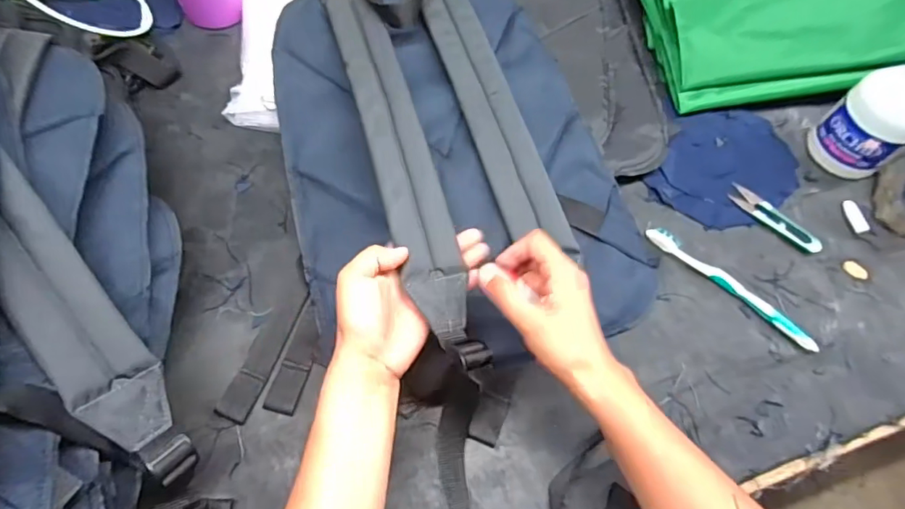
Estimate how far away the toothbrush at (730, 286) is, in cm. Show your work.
Edges: (648, 229), (819, 348)
Real size parallel to the image plane ≈ 20.2 cm
Size in the image = √((819 − 648)² + (348 − 229)²) = 208 px
Focal length ≈ 510 px
Distance = focal length × real size ÷ size in the image = 510 × 20.2 ÷ 208 = 49.5 cm
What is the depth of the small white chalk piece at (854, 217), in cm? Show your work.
Edges: (845, 200), (864, 233)
Real size parallel to the image plane ≈ 3.9 cm
Size in the image = √((864 − 845)² + (233 − 200)²) = 38 px
Distance = focal length × real size ÷ size in the image = 510 × 3.9 ÷ 38 = 52.3 cm
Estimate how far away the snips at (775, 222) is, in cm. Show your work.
Edges: (732, 186), (822, 246)
Real size parallel to the image plane ≈ 11.2 cm
Size in the image = √((822 − 732)² + (246 − 186)²) = 108 px
Distance = focal length × real size ÷ size in the image = 510 × 11.2 ÷ 108 = 52.9 cm
